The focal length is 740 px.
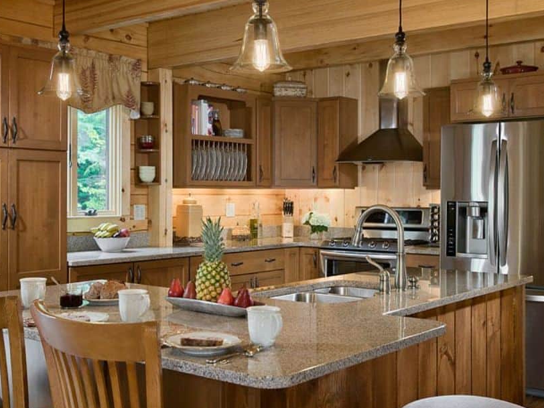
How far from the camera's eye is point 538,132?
5.06 meters

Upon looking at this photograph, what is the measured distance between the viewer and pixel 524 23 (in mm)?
5348

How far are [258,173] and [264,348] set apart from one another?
4.58 m

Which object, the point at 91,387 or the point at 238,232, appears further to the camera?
the point at 238,232

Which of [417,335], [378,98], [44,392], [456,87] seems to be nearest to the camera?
[417,335]

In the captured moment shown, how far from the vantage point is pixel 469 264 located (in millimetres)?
5330

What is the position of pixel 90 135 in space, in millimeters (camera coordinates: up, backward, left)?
(516, -5558, 1368)

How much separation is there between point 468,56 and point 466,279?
2.97 metres

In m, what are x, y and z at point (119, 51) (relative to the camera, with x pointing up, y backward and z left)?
(1.18, -5.70, 1.18)

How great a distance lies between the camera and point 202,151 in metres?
6.12

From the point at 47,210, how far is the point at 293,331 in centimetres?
258

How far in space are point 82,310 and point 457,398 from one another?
1.37m

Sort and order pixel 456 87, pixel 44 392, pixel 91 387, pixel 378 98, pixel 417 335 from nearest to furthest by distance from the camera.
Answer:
1. pixel 91 387
2. pixel 417 335
3. pixel 44 392
4. pixel 456 87
5. pixel 378 98

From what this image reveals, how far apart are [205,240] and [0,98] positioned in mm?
2179

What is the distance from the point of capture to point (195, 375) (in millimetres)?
2024

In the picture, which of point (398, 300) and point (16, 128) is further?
point (16, 128)

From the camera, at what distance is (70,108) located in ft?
17.6

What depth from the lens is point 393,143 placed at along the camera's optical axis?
6.32 meters

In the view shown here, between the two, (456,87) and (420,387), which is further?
(456,87)

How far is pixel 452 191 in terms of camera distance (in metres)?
5.44

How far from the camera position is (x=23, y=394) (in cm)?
201

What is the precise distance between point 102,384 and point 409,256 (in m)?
4.43

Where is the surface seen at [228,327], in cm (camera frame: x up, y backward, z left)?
(-40, -241, 14)
